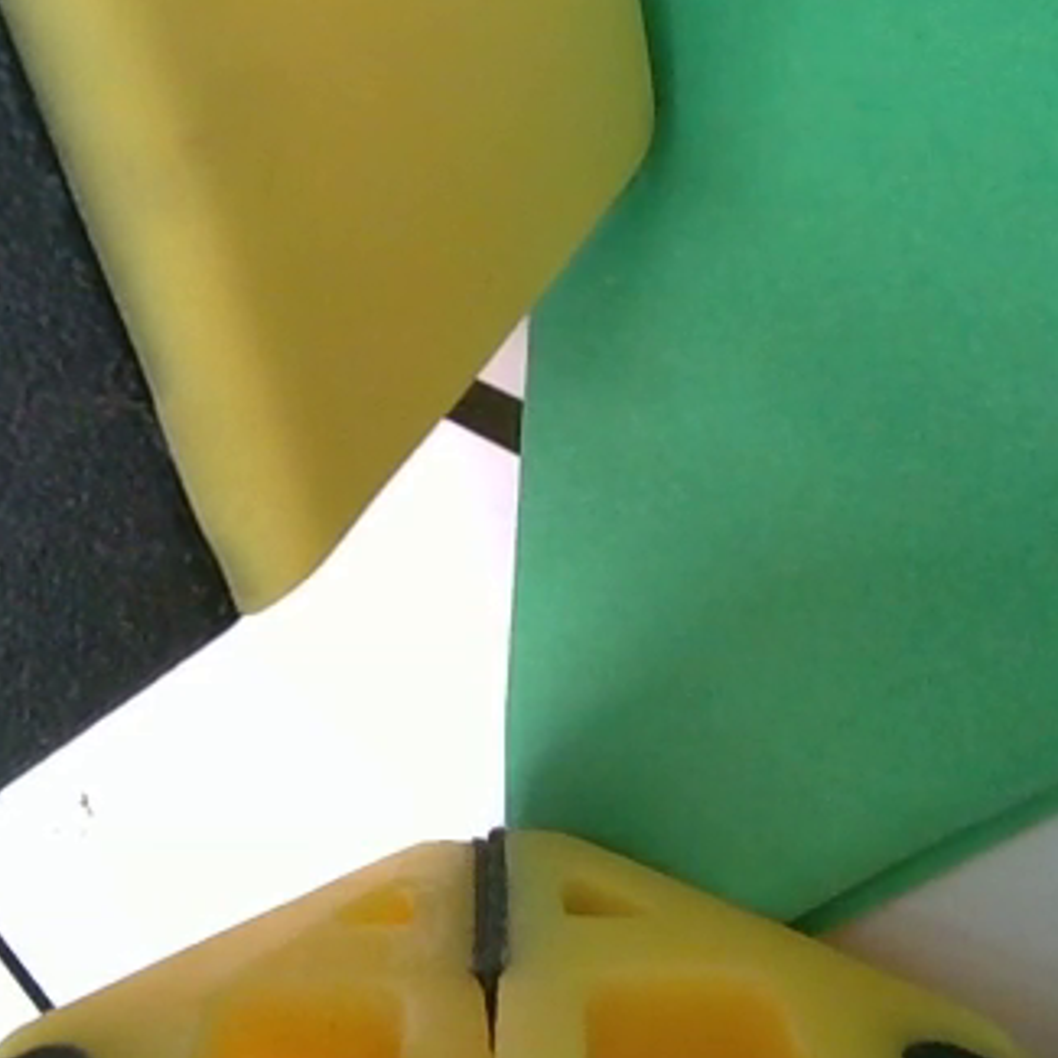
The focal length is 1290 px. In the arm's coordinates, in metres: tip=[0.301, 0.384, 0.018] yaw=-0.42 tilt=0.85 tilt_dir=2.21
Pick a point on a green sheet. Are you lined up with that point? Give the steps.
Green sheet: at (1020, 372)
Where the gripper would land if it went straight down: (532, 892)
Gap right in the picture ~ 0.036 m
Gap up in the picture ~ 0.039 m
Picture right, in the arm's axes = (cos(yaw), sin(yaw)) = (cos(-0.42), sin(-0.42)) = (0.913, -0.408)
Picture up, in the arm's axes = (-sin(yaw), cos(yaw)) = (0.408, 0.913)
Move = gap right * picture right + gap up * picture up = 0.036 * (0.913, -0.408) + 0.039 * (0.408, 0.913) = (0.049, 0.021) m
Target = tip + move = (0.301, 0.384) + (0.049, 0.021) = (0.350, 0.405) m
Distance to move = sqrt(0.049**2 + 0.021**2) = 0.053 m
Lined up (within 0.02 m)? 0.053 >= 0.02, so no
